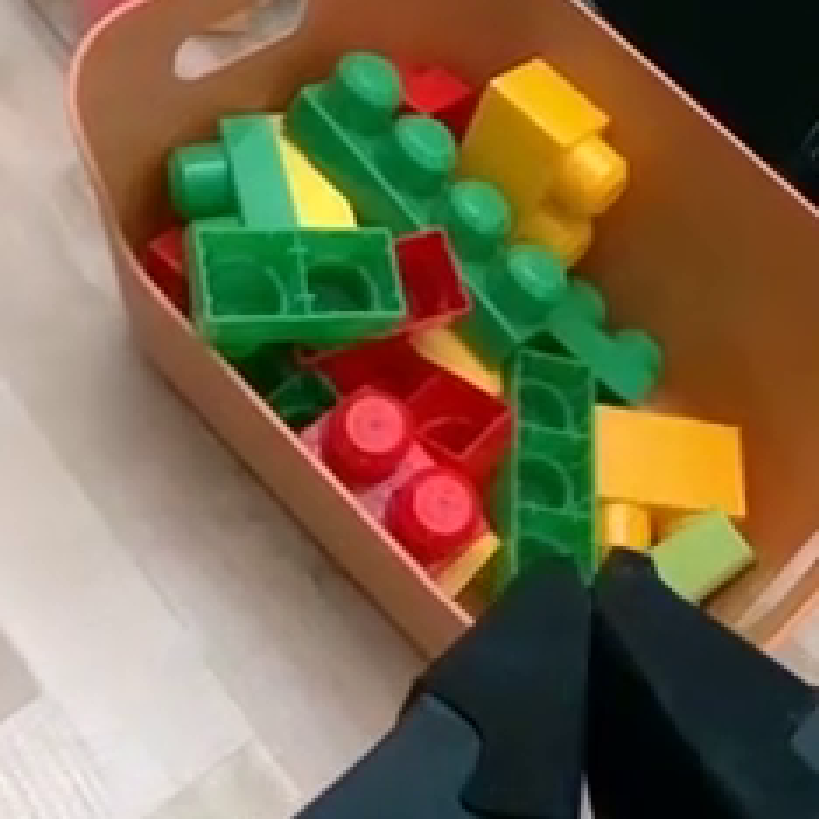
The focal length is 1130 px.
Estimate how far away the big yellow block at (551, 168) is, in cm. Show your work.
Actual span ≈ 6.0 cm
Edges: (480, 105), (600, 212)
Apparent span = √((600 - 480)² + (212 - 105)²) = 161 px
Depth = focal length × actual span / apparent span = 1130 × 6.0 / 161 = 42.1 cm
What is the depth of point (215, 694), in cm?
37.6
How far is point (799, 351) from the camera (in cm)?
41.4
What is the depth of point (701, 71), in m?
1.726
